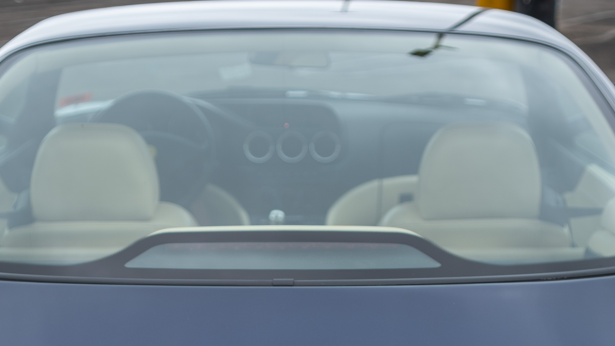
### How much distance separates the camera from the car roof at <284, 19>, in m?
2.80m

